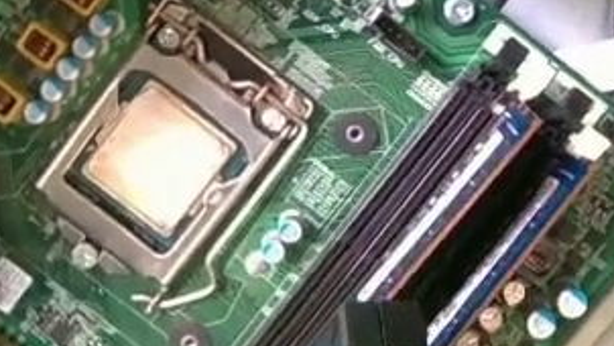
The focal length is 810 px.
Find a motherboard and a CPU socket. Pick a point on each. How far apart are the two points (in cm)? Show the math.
Motherboard: at (116, 102), depth ≈ 21.7 cm
CPU socket: at (198, 127), depth ≈ 21.5 cm
Difference in the image plane ≈ 2.3 cm
Depth difference = 21.7 - 21.5 = 0.2 cm
Straight-line distance = √(difference in the image plane² + depth difference²) = √(2.3² + 0.2²) = 2.3 cm
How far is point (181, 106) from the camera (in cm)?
21.6
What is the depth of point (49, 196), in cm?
21.9
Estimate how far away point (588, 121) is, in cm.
21.6
